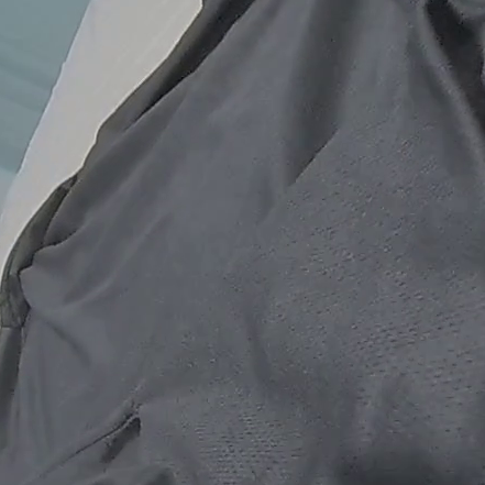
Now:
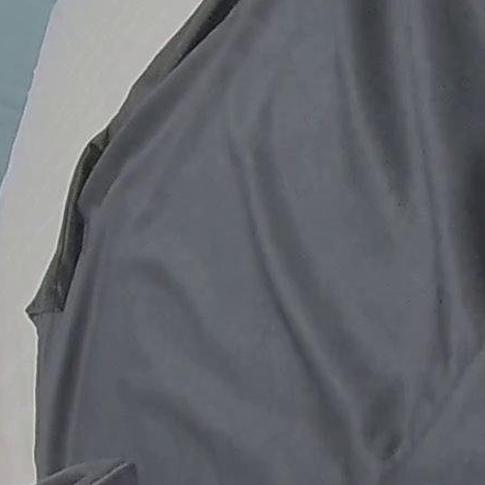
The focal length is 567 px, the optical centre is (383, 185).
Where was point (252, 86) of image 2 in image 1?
[195, 173]
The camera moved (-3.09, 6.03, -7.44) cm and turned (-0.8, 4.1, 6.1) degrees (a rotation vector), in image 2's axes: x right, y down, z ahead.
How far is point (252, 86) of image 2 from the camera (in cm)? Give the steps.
Same point in image 1: (195, 173)
Lens distortion: small
With the camera's turn undone = (195, 173) rotated by (0.8, -4.1, -6.1) degrees = (148, 187)
Parallax in x = 148 − 252 = -104 px
Pixels from centre = 148 − 383 = -235 px
Depth = (focal length × move right − pixels from centre × move ahead) / parallax = (567 × (-3.09) − (-235) × (-7.44)) / (-104) = (-1752.03 − 1748.4) / (-104) = -3500.43 / (-104) = 33.7 cm
